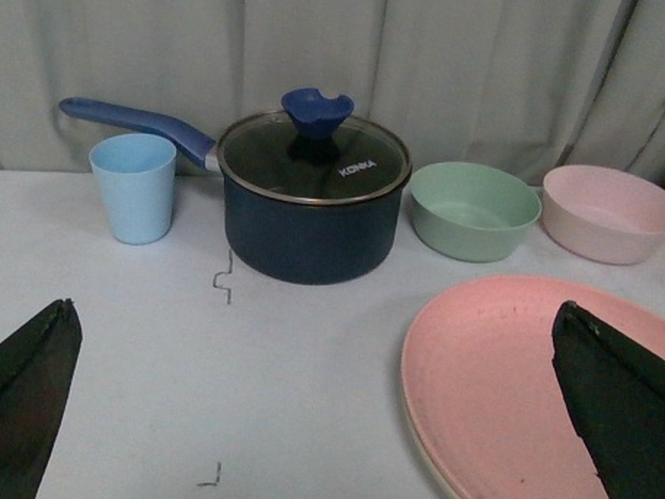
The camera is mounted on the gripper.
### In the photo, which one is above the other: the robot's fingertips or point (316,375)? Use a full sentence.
In the photo, the robot's fingertips are above point (316,375).

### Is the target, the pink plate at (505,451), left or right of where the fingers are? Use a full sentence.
To center on the pink plate at (505,451), the arm must translate right.

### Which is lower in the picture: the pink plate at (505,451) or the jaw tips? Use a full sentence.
The pink plate at (505,451) is lower in the picture.

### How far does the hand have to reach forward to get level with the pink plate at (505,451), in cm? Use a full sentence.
The pink plate at (505,451) lies ahead of the gripper tips, along the gripper axis, by 14.9 cm.

